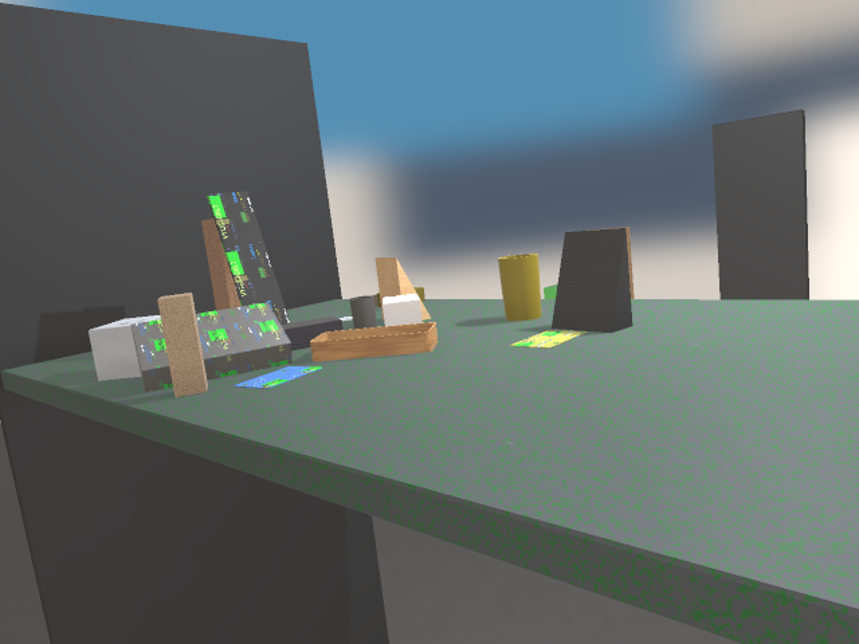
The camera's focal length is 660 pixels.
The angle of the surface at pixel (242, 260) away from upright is 23 deg.
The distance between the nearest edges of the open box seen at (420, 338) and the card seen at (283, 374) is 2.6 cm.
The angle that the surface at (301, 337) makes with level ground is 90 deg.
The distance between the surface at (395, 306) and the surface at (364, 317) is 10.3 cm.
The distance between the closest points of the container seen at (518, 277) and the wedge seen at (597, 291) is 6.6 cm.
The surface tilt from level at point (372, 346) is 90 deg.
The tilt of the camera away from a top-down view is 81 deg.
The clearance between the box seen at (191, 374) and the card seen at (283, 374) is 2.8 cm.
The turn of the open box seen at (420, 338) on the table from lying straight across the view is 8 deg.
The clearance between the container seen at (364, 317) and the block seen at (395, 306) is 3.3 cm.
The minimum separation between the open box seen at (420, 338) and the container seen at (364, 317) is 12.8 cm.
